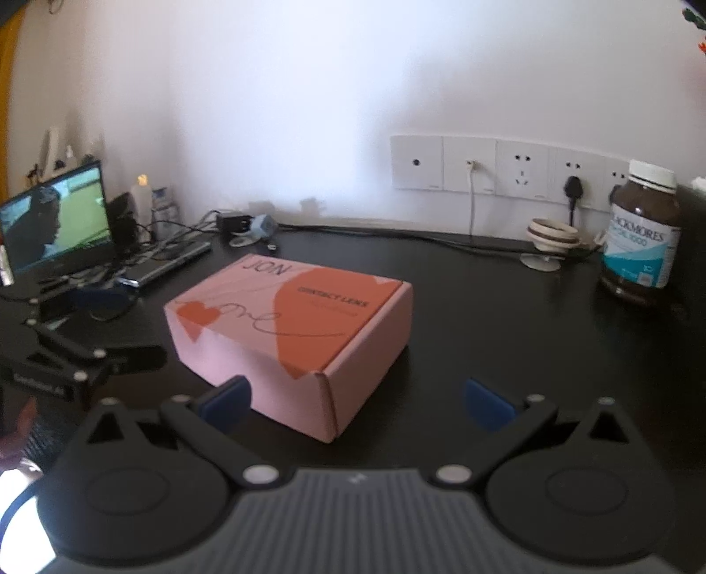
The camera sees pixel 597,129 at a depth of thirty-five centimetres.
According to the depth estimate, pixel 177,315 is twenty-four centimetres from the camera.
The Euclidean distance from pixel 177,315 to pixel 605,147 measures sixty centimetres.
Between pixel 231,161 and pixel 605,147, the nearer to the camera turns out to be pixel 605,147.
